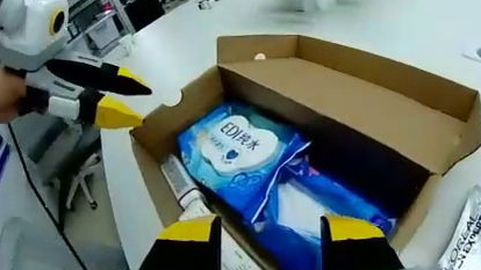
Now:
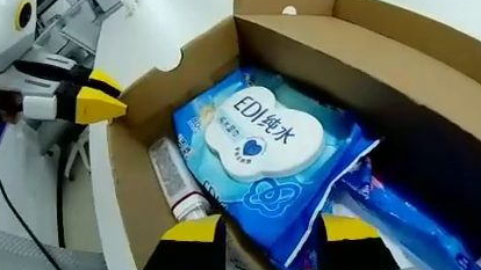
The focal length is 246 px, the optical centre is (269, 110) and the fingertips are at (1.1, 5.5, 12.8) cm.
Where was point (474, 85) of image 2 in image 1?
[402, 99]
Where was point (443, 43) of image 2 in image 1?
[379, 71]
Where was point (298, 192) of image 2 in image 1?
[261, 179]
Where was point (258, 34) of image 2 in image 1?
[235, 78]
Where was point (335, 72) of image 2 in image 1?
[285, 103]
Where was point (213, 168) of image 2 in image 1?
[207, 170]
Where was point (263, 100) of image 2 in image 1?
[240, 124]
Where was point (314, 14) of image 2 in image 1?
[280, 57]
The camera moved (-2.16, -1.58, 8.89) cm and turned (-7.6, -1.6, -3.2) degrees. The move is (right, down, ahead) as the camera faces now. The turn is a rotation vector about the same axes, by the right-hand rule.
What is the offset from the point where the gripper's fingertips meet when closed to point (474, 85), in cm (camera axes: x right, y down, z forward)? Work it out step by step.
Match in image 1: (402, 99)
Lens distortion: too large to triangulate
Depth ≈ 16.2 cm
Right of the camera ≈ 18.4 cm
Down from the camera ≈ -2.3 cm
Offset = (right, down, depth) − fingertips = (18.4, -2.3, 16.2) − (1.1, 5.5, 12.8) = (17.3, -7.8, 3.4) cm
Between the fingers? no
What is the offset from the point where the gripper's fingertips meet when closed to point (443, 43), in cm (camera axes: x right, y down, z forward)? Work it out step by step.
Match in image 1: (379, 71)
Lens distortion: too large to triangulate
Depth ≈ 19.6 cm
Right of the camera ≈ 17.6 cm
Down from the camera ≈ -6.8 cm
Offset = (right, down, depth) − fingertips = (17.6, -6.8, 19.6) − (1.1, 5.5, 12.8) = (16.5, -12.3, 6.8) cm
Between the fingers? no
